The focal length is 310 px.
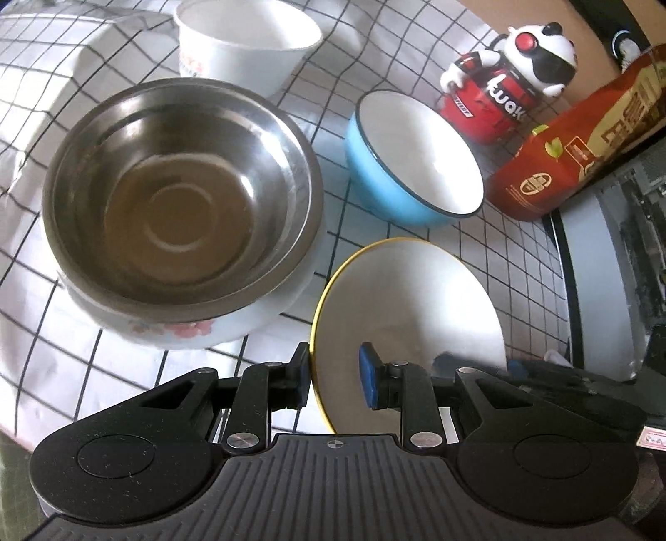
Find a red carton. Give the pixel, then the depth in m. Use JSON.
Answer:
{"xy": [582, 137], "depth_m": 0.240}

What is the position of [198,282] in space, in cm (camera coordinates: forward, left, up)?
(18.3, 8.7, -0.6)

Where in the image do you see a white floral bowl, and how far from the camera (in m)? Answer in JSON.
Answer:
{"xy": [182, 332], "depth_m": 0.129}

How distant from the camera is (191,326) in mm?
128

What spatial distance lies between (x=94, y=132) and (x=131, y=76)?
128 mm

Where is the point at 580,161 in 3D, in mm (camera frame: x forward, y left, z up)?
(265, -296, 135)

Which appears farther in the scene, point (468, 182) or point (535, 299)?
point (535, 299)

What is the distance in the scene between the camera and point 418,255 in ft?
0.620

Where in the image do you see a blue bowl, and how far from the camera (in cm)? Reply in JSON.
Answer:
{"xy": [411, 155], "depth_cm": 27.7}

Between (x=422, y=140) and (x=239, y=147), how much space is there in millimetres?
176

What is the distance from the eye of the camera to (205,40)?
0.176 meters

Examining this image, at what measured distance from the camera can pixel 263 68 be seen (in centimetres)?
21.3

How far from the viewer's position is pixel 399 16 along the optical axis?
30.8 cm

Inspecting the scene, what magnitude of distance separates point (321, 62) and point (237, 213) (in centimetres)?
25.3

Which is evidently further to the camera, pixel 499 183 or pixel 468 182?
pixel 499 183

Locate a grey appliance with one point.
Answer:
(607, 265)

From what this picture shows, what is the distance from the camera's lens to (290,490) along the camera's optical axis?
45 mm

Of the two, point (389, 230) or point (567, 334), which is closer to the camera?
point (389, 230)

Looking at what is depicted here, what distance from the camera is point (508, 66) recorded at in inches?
9.76

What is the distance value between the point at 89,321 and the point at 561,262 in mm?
575

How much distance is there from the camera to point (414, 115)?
0.266 metres

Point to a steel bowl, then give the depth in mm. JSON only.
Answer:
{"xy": [175, 186], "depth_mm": 196}
